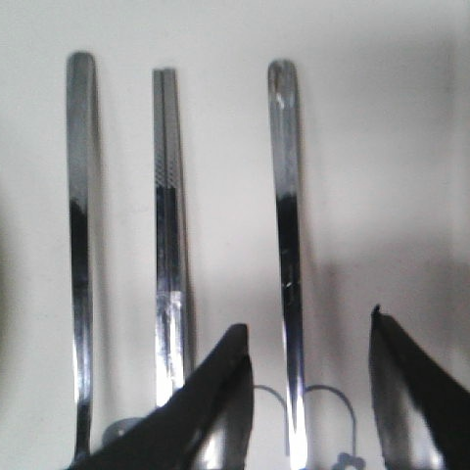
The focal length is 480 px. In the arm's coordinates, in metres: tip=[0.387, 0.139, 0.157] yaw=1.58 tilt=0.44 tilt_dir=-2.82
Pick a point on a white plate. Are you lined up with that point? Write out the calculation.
White plate: at (396, 72)
Going straight down, the gripper lands at: (333, 327)
Gap right in the image ≈ 0.023 m
Gap up in the image ≈ 0.084 m
Image right, in the arm's axes = (cos(yaw), sin(yaw)) = (cos(1.58), sin(1.58)) = (-0.009, 1.000)
Image up, in the arm's axes = (-sin(yaw), cos(yaw)) = (-1.000, -0.009)
Move = gap right × image right + gap up × image up = 0.023 × (-0.009, 1.000) + 0.084 × (-1.000, -0.009) = (-0.084, 0.022) m
Goal = tip + move = (0.387, 0.139) + (-0.084, 0.022) = (0.303, 0.161) m
Length of the move = √((-0.084)² + 0.022²) = 0.087 m
Lined up (within 0.02 m)? 0.087 ≥ 0.02, so no
